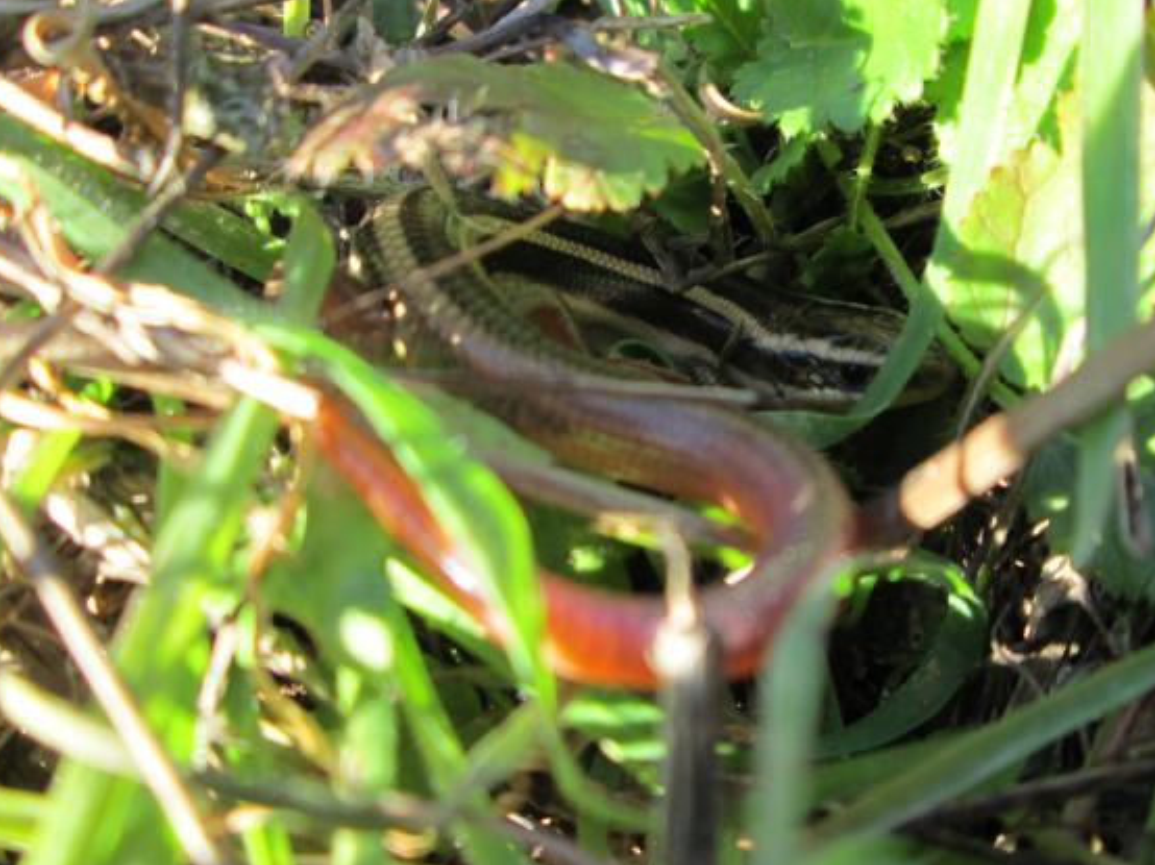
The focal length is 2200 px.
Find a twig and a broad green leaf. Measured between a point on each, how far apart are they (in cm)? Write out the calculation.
Twig: at (1116, 778), depth ~ 21.6 cm
Broad green leaf: at (515, 130), depth ~ 23.1 cm
Difference across the image ~ 8.9 cm
Depth difference = 23.1 - 21.6 = 1.5 cm
Total distance = sqrt(difference across the image**2 + depth difference**2) = sqrt(8.9**2 + 1.5**2) = 9.0 cm
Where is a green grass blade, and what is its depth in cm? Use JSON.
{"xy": [1058, 715], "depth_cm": 21.2}
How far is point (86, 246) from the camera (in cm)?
23.6
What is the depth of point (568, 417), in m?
0.24
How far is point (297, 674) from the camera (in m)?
0.23
